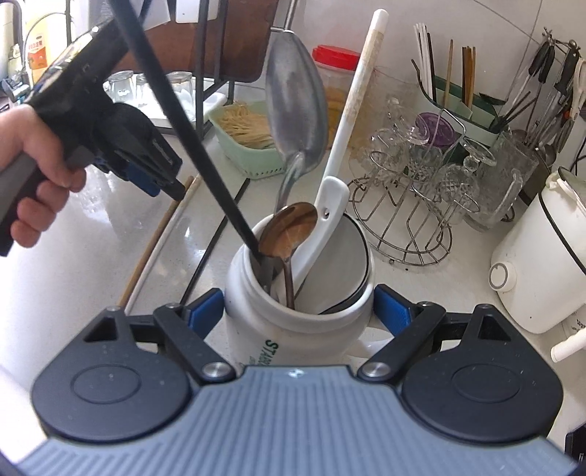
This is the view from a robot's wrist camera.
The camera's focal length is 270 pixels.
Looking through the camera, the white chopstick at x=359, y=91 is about 13.3 cm away.
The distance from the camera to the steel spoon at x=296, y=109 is 9.7 cm.
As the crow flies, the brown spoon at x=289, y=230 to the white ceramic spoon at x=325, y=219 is 1.9 cm.
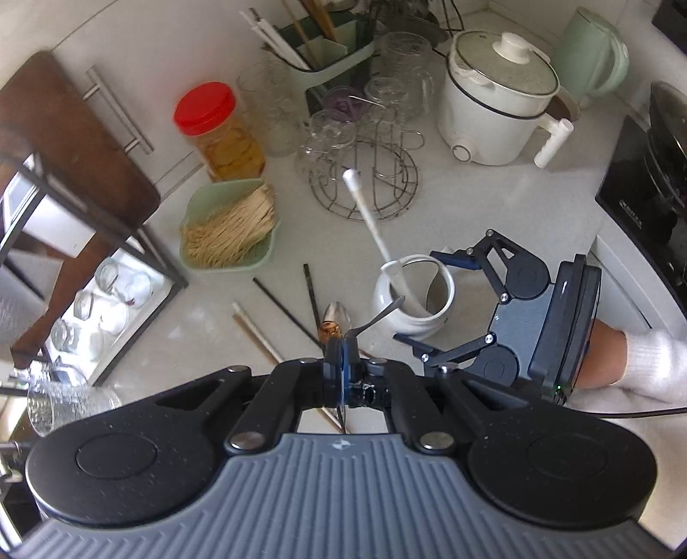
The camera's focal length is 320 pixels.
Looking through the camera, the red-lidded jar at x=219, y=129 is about 38.2 cm away.
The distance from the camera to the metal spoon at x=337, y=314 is 40.4 cm.
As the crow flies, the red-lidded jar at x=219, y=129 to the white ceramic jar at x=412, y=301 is 33.1 cm.
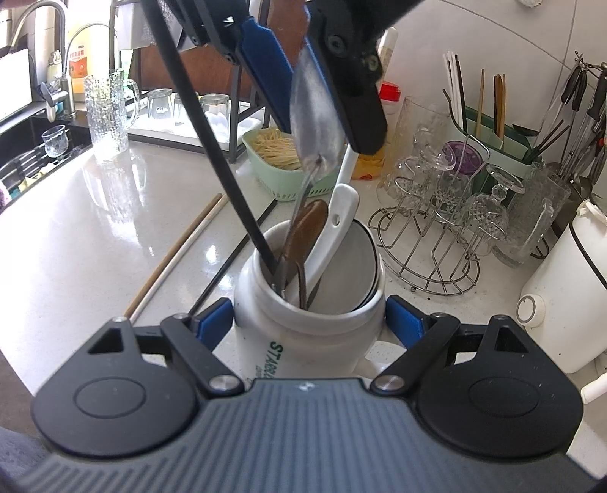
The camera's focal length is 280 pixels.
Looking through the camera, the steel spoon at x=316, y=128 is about 10.5 cm away.
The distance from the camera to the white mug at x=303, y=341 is 10.9 cm.
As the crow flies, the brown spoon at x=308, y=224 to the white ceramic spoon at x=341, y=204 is 1.7 cm.
